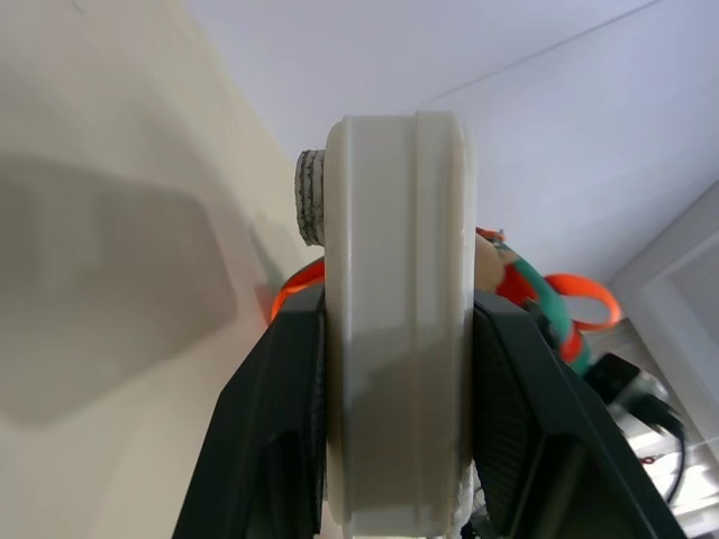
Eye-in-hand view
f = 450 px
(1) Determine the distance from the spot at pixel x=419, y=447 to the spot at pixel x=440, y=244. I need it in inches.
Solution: About 1.4 inches apart.
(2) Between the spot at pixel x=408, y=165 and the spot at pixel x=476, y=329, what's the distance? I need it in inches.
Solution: It comes to 1.2 inches.
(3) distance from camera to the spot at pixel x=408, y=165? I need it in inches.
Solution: I'd say 3.1 inches.
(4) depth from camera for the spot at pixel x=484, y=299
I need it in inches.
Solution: I'd say 3.4 inches.
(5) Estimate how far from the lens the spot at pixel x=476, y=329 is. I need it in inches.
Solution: I'd say 3.1 inches.
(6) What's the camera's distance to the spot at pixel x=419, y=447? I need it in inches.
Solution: Estimated at 3.0 inches.
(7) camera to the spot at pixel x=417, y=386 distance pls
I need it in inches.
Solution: 3.0 inches from the camera.
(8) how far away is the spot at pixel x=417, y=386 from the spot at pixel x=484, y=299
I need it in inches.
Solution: ~0.9 inches
